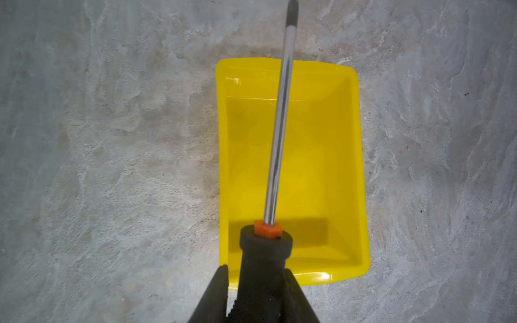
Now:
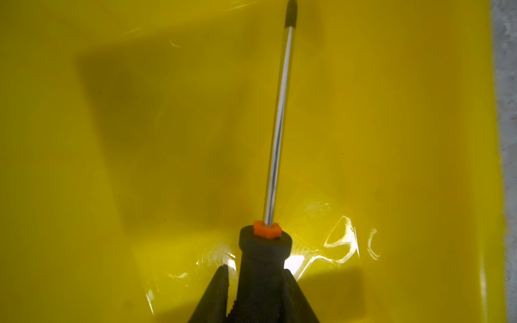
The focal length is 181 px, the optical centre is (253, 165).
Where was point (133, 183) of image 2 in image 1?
[238, 149]
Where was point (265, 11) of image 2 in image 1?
[303, 99]
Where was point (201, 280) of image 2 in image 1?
[255, 203]
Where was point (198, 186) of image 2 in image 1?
[264, 157]
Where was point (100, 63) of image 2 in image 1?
[238, 100]
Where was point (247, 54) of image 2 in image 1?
[294, 111]
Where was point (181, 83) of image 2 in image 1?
[267, 115]
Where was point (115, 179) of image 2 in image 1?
[231, 146]
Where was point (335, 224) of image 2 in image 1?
[319, 188]
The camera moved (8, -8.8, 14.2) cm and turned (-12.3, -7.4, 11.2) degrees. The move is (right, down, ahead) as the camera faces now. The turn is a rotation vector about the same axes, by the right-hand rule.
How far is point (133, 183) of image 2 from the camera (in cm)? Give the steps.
Match in image 1: (238, 149)
Lens distortion: small
With the camera's turn undone = (238, 149) rotated by (12.3, 7.4, -11.2) degrees = (254, 110)
Shift in x = 254 - 133 = 121 px
Pixels from centre = 254 - 253 = 1 px
Depth = (focal length * move right - pixels from centre * move ahead) / shift = (181 * 8 - 1 * 14.2) / 121 = (1448 - 14.2) / 121 = 1433.8 / 121 = 11.8 cm
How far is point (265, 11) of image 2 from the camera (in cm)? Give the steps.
Match in image 1: (303, 99)
Lens distortion: small, but non-square pixels can throw off triangulation
Depth by eye: about 10.7 cm
